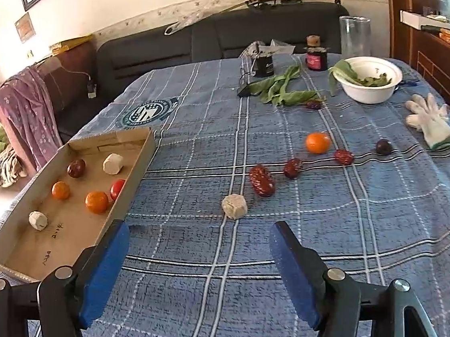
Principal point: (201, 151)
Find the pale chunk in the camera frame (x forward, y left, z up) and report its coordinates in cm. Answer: 26.6, -4.1, -5.2
